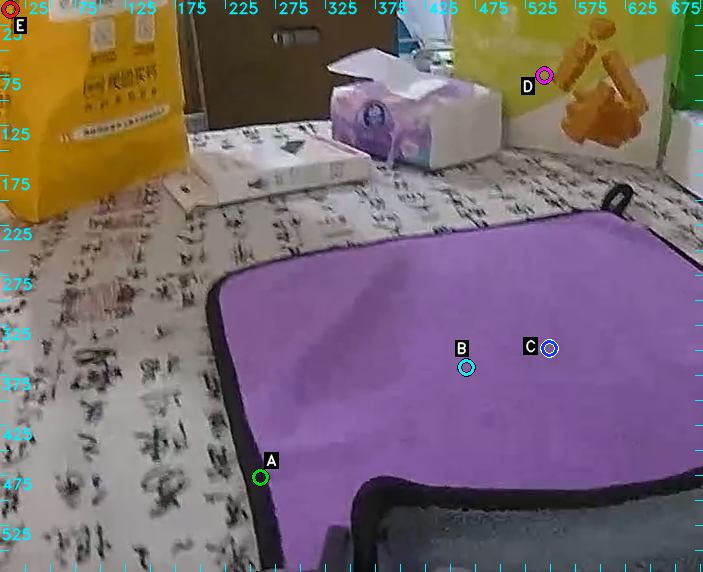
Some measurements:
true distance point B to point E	17.9 inches.
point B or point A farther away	Point B.
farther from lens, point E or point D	Point D.
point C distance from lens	12.4 inches.
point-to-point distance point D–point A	20.6 inches.
